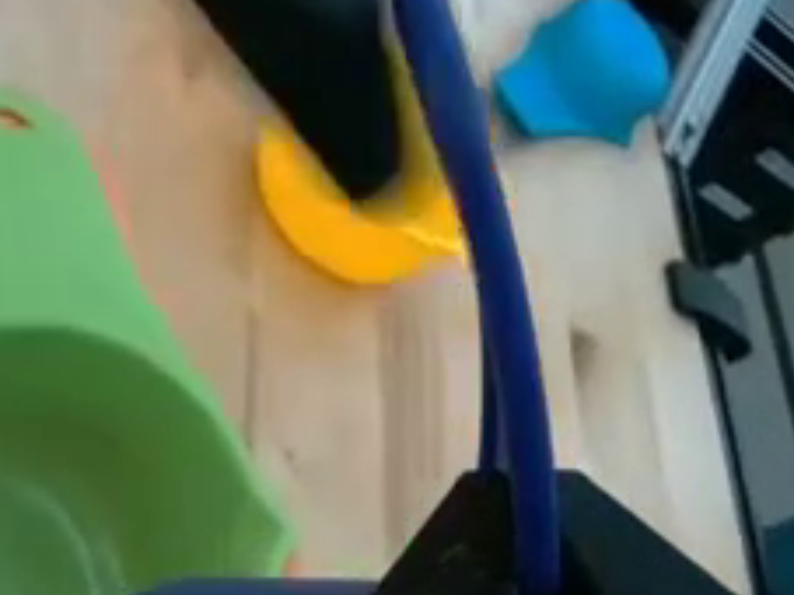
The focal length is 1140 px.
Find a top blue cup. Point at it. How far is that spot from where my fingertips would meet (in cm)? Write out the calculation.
Where the fingertips would meet: at (519, 534), depth ≈ 11.0 cm
Top blue cup: at (582, 85), depth ≈ 49.3 cm
Forward = object depth - fingertip depth = 49.3 - 11.0 = 38.3 cm
Right of the fingertips ≈ 6.3 cm
Down from the fingertips ≈ -12.8 cm
Distance = √(forward² + right² + down²) = √(38.3² + 6.3² + (-12.8)²) = 40.9 cm
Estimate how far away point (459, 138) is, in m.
0.084
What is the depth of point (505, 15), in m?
0.509
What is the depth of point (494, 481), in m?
0.101
